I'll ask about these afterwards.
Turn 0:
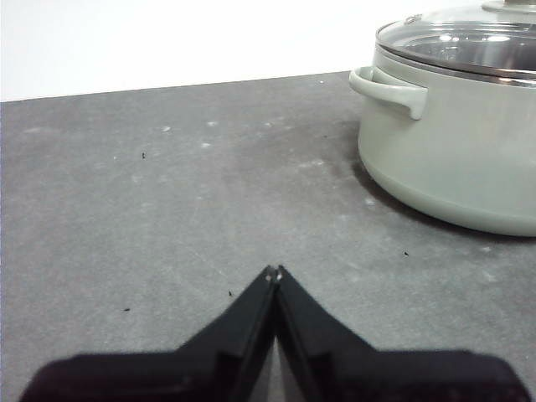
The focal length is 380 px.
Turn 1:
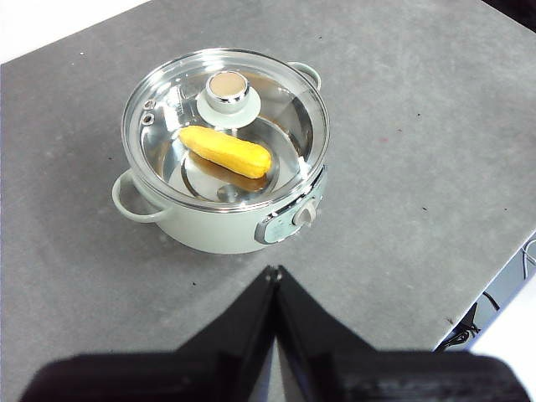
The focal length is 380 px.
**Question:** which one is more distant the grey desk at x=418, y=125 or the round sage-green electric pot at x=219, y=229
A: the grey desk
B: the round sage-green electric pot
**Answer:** A

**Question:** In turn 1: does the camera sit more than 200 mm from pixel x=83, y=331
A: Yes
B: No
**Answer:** A

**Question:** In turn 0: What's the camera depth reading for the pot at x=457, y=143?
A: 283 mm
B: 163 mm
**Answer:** A

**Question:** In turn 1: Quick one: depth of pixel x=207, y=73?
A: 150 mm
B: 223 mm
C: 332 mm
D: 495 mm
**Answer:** D

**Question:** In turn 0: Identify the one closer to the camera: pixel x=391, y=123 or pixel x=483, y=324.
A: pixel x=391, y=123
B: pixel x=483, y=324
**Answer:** B

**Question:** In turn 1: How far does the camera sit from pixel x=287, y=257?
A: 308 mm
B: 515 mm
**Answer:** B

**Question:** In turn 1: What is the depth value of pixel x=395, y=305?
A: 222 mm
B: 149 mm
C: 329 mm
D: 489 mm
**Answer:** D

